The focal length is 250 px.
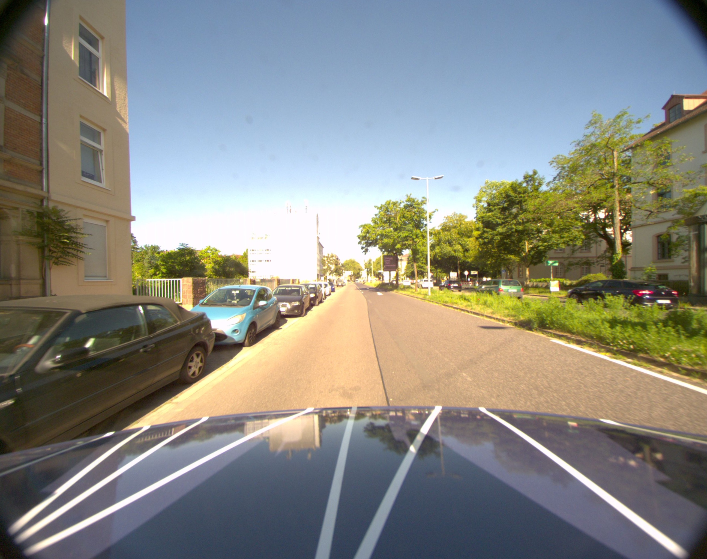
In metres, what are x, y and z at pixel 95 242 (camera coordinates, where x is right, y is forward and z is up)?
(-10.18, 9.75, 1.55)

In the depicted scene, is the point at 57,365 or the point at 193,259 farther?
the point at 193,259

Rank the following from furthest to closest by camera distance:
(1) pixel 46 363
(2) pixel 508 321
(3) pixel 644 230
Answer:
(3) pixel 644 230
(2) pixel 508 321
(1) pixel 46 363

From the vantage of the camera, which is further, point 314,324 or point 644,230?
point 644,230

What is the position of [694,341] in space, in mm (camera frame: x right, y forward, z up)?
(6388, 4673, -1109)

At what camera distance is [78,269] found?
8.99 m

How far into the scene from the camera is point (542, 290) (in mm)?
25821

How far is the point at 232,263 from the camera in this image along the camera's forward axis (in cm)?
3420

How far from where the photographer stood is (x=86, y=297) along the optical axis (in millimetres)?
9272

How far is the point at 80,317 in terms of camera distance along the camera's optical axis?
2689 mm

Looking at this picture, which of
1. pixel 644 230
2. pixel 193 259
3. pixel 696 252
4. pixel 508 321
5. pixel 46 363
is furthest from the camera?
pixel 193 259

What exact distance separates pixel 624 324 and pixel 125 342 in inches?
423

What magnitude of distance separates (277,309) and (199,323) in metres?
4.06

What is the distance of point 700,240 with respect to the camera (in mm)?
11979

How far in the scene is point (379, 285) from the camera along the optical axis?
4683 centimetres

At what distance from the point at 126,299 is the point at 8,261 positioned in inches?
147

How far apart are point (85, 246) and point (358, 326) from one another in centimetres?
1075

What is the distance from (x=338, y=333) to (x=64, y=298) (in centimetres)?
961

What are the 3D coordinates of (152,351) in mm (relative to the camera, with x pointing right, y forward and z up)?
(-2619, 3216, -890)

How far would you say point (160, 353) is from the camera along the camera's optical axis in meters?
3.24

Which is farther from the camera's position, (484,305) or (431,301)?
(431,301)

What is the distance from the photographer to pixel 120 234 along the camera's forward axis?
1058 centimetres

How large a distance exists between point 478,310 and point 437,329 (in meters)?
3.45
